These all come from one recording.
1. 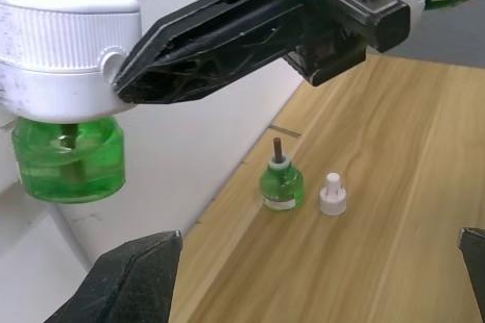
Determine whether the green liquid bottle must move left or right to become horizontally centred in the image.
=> right
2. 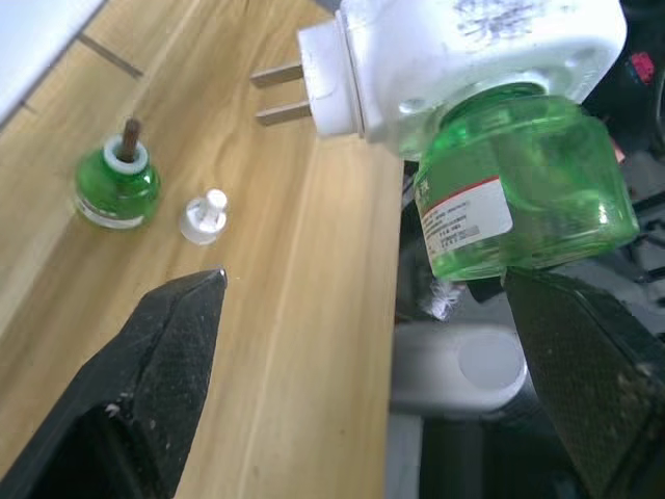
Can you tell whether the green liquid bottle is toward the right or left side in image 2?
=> right
